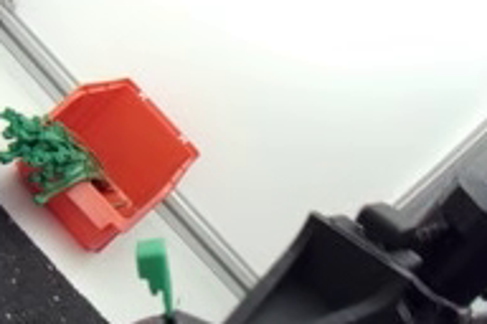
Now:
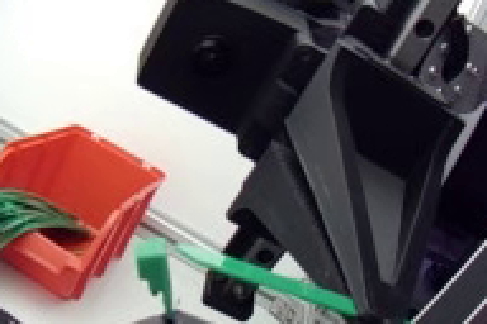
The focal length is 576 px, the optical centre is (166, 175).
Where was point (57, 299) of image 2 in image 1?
[82, 250]
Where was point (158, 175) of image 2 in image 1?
[192, 152]
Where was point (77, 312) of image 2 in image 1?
[100, 267]
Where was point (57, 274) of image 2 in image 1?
[98, 229]
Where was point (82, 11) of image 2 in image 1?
out of view
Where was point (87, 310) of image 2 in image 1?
[106, 266]
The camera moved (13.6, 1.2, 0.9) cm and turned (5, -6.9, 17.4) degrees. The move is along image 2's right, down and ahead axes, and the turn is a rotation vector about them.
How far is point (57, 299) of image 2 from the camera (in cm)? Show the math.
In image 1: (82, 250)
Lens distortion: small
With the camera's turn undone = (82, 250) rotated by (-5, 6.9, -17.4) degrees = (184, 312)
Parallax in x = 184 - 57 = 127 px
Pixels from centre = 184 - 166 = 18 px
Depth = (focal length * move right - pixels from centre * move ahead) / parallax = (576 * 13.6 - 18 * 0.9) / 127 = (7833.6 - 16.2) / 127 = 7817.4 / 127 = 61.6 cm
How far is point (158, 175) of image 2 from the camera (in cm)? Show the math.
In image 1: (192, 152)
Lens distortion: small
With the camera's turn undone = (192, 152) rotated by (-5, 6.9, -17.4) degrees = (261, 184)
Parallax in x = 261 - 158 = 103 px
Pixels from centre = 261 - 166 = 95 px
Depth = (focal length * move right - pixels from centre * move ahead) / parallax = (576 * 13.6 - 95 * 0.9) / 103 = (7833.6 - 85.5) / 103 = 7748.1 / 103 = 75.2 cm
